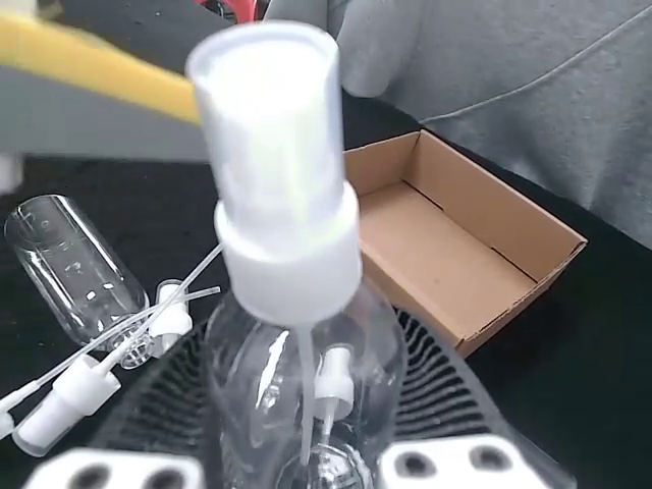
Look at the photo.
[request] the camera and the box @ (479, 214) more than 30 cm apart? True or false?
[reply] True
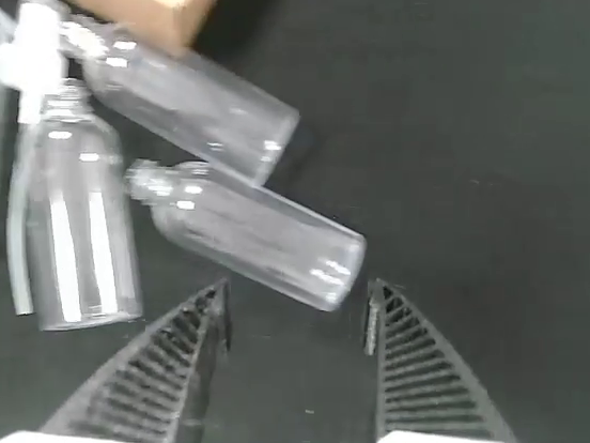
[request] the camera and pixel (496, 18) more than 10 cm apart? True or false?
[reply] True
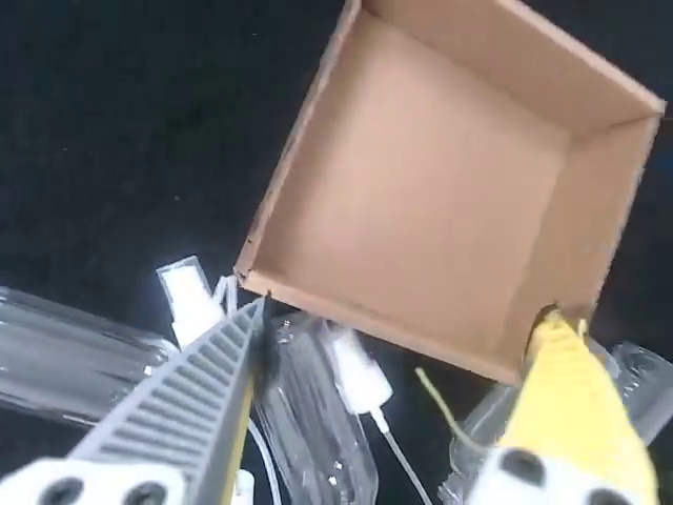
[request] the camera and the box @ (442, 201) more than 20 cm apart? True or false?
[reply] True
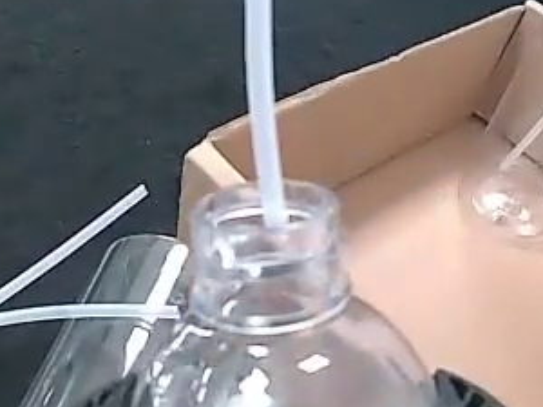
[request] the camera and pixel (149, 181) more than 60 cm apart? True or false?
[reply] False
